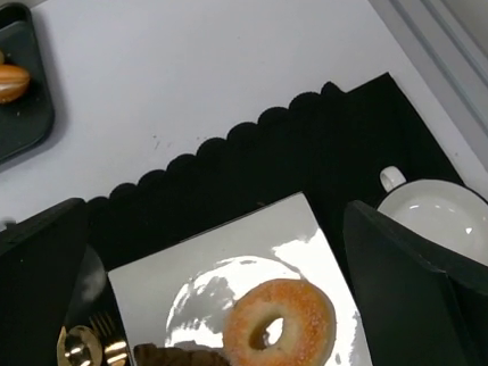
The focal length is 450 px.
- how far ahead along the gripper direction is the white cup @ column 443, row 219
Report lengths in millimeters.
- Estimated 120 mm.
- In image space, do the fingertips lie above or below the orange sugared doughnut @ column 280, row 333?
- In the shot, the fingertips are above the orange sugared doughnut @ column 280, row 333.
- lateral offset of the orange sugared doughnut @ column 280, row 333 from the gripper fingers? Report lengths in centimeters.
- Approximately 4.7 cm right.
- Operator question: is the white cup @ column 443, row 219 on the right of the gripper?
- Yes.
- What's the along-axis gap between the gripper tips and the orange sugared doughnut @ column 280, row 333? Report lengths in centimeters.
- 4.6 cm forward.
